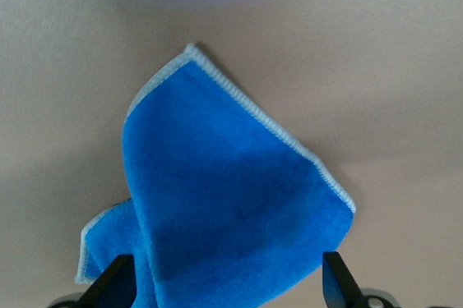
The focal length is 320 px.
**Tell me how much farther the gripper must advance to line up with the cloth at 233,212.**
1.6 cm

**which direction should the robot hand go, and how much, to face the cloth at 233,212 straight on**
Right by 0.1 cm and up by 1.9 cm

